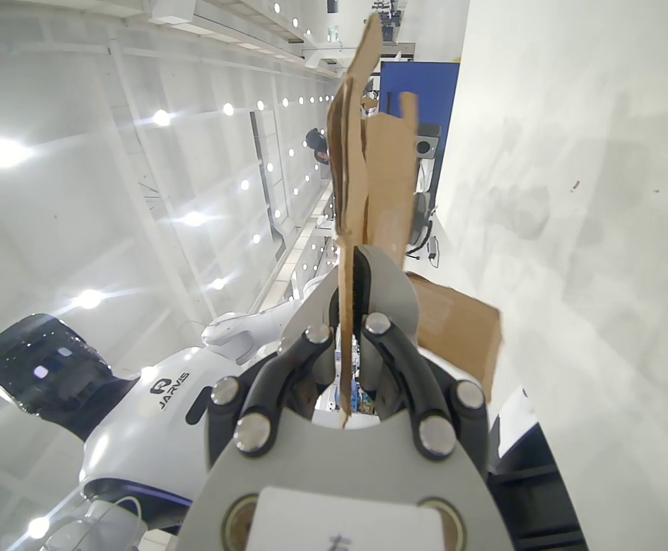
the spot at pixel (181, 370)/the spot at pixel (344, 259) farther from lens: the spot at pixel (181, 370)
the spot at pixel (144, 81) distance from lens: 130.0 inches
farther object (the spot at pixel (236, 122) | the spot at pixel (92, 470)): the spot at pixel (236, 122)
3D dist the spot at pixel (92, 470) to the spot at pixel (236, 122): 234.9 inches
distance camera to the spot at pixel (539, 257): 10.6 inches
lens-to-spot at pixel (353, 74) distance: 3.3 inches
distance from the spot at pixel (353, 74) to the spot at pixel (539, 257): 11.1 inches
